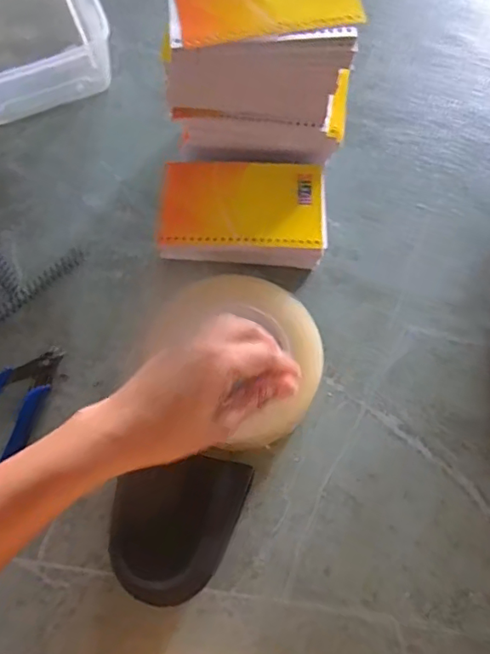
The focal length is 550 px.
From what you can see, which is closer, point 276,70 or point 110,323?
point 276,70

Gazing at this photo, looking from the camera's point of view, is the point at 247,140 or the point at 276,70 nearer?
the point at 276,70

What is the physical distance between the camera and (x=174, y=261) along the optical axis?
50.3 cm

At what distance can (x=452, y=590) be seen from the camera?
0.407 metres

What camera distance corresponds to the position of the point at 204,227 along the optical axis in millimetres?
453

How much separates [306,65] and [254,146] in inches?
3.35

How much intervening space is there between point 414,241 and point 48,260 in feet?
1.098

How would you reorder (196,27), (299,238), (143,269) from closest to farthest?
1. (196,27)
2. (299,238)
3. (143,269)

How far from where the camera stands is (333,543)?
423 millimetres

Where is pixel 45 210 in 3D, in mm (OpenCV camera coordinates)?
(-188, -110, 517)

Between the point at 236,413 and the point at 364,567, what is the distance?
7.29 inches

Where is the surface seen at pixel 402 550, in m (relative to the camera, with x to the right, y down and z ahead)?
(0.120, 0.169, 0.421)

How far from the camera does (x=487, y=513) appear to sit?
0.428 m

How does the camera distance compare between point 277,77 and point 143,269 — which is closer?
point 277,77

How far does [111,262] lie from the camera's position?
50.4 cm

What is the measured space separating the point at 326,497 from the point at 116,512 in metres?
0.160

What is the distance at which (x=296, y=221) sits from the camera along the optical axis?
1.476 feet

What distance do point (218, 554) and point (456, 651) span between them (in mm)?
181

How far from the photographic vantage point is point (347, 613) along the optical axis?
0.405 metres

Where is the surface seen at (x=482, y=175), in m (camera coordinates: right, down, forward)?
(0.232, -0.148, 0.536)

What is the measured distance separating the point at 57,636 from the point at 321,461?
0.774 ft

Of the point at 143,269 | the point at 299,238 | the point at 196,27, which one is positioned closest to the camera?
the point at 196,27

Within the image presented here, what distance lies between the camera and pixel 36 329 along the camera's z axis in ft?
1.571
